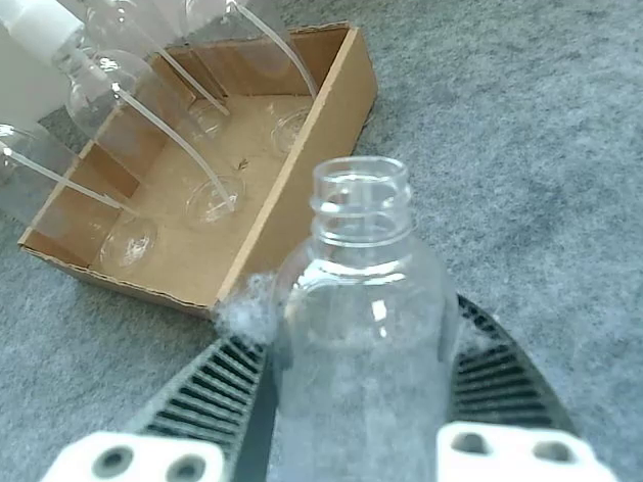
- extra depth of the spot at pixel (x=170, y=280) over the cardboard box at (x=300, y=190) (cm): 4.3
- camera range to the spot at pixel (x=527, y=171) (cm): 19.2
- the spot at pixel (x=471, y=172) distance to camera (cm): 20.4
- range the spot at pixel (x=170, y=280) to the cardboard box at (x=300, y=190) (cm): 9.3
- the spot at pixel (x=27, y=32) z distance from camera (cm): 16.8
- Distance (the spot at pixel (x=463, y=131), the spot at pixel (x=27, y=32)) (cm): 18.3
- the spot at pixel (x=527, y=171)–the spot at pixel (x=471, y=172) distance (cm): 2.3
- the spot at pixel (x=21, y=423) z distance from camera (cm): 23.7
